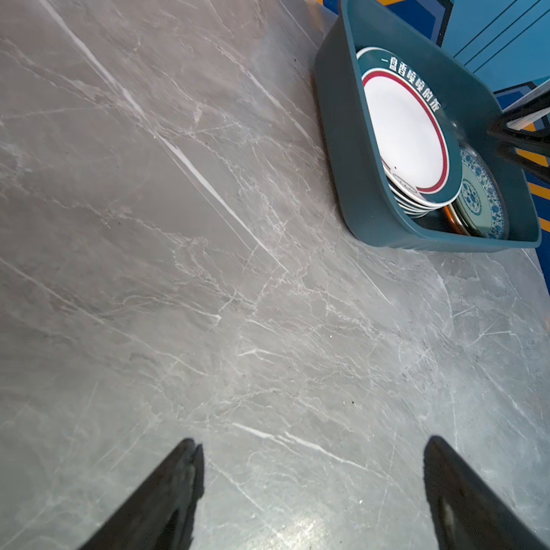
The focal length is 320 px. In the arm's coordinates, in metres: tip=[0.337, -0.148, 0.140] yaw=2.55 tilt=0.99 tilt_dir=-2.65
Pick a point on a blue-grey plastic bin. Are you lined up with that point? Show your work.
Blue-grey plastic bin: pixel (366, 26)
Spot straight below the gripper: (187, 432)
Gap right in the picture ~ 0.122 m
Gap up in the picture ~ 0.376 m
Picture right, in the arm's axes = (cos(yaw), sin(yaw)) = (cos(2.55), sin(2.55)) = (-0.830, 0.558)
Picture up, in the arm's axes = (-sin(yaw), cos(yaw)) = (-0.558, -0.830)
Move = gap right * picture right + gap up * picture up = 0.122 * (-0.830, 0.558) + 0.376 * (-0.558, -0.830) = (-0.311, -0.244) m
New position = tip + move = (0.337, -0.148) + (-0.311, -0.244) = (0.026, -0.392) m
Length of the move = sqrt((-0.311)**2 + (-0.244)**2) = 0.395 m
Lined up (within 0.02 m)? 0.395 >= 0.02, so no
